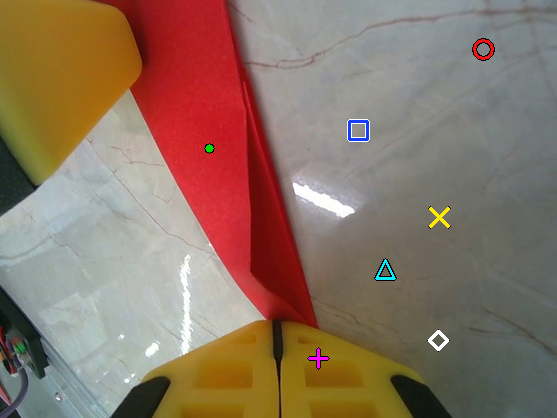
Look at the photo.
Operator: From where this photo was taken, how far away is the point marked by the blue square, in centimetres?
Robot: approx. 6.1 cm
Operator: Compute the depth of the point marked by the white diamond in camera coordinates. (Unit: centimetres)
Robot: approx. 6.6 cm
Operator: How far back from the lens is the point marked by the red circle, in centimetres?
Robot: approx. 4.6 cm
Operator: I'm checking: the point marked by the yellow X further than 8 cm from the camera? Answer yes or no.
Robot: no
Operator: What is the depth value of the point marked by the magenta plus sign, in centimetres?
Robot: approx. 7.0 cm
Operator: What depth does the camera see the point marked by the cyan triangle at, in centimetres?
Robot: approx. 6.8 cm
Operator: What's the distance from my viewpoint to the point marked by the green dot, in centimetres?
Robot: approx. 8.3 cm
